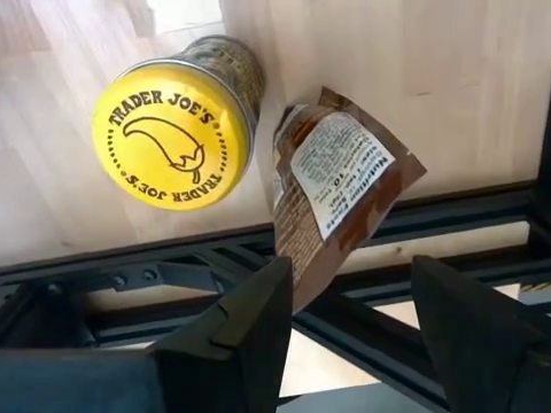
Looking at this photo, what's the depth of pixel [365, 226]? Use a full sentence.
From where the picture was taken, pixel [365, 226] is about 11.9 cm away.
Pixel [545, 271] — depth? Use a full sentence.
The depth at pixel [545, 271] is 23.9 cm.
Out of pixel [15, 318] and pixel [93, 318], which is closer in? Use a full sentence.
Pixel [15, 318] and pixel [93, 318] differ in depth, and the closer of them is pixel [15, 318].
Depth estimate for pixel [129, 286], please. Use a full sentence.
The z-distance from the camera to pixel [129, 286] is 25.6 cm.
